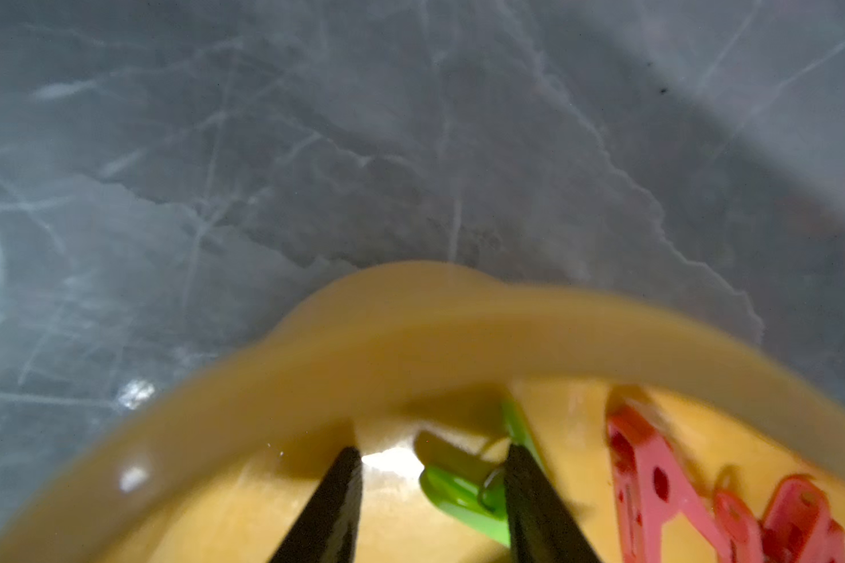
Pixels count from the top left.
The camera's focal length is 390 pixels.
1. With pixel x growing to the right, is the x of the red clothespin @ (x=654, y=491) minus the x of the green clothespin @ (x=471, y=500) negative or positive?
Positive.
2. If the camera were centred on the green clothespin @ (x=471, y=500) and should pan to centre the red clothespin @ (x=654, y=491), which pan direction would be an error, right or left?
Left.
